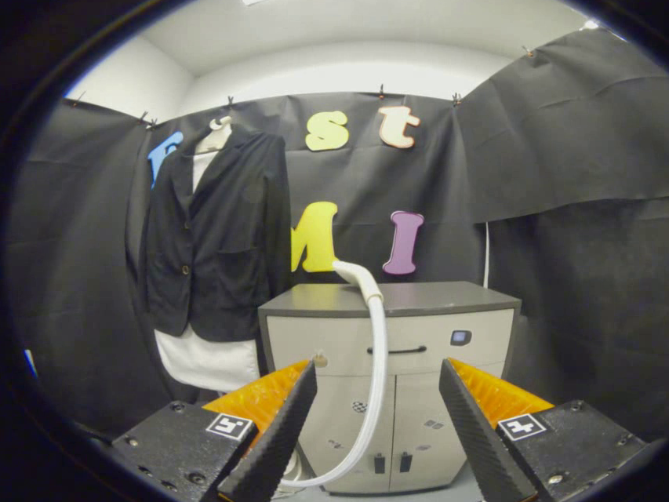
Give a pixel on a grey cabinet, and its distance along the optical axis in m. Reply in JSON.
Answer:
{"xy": [453, 300], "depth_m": 0.460}

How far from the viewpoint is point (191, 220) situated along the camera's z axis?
0.478 meters

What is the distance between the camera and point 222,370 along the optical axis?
48.3 centimetres

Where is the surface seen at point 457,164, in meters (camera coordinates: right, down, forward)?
(0.548, -0.474, 1.007)

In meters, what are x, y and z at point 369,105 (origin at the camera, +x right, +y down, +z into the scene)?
(0.136, -0.857, 1.079)

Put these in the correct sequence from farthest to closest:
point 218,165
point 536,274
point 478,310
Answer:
1. point 536,274
2. point 218,165
3. point 478,310

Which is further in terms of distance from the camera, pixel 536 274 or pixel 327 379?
pixel 536 274

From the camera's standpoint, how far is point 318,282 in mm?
1075

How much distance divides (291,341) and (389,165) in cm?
91.5

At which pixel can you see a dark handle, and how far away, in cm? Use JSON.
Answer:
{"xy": [396, 351], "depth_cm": 42.2}

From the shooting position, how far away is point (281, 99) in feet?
3.614

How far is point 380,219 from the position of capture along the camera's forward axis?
1049 mm

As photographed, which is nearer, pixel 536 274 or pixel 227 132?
pixel 227 132

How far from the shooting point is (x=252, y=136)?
56.3 cm

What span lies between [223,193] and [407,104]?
1.075 meters

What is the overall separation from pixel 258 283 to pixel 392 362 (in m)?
0.339

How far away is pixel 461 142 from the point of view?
990 millimetres

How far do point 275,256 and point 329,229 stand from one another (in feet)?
1.561

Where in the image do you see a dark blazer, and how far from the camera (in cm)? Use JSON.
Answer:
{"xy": [218, 235], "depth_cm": 49.6}

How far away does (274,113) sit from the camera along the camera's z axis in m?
1.104
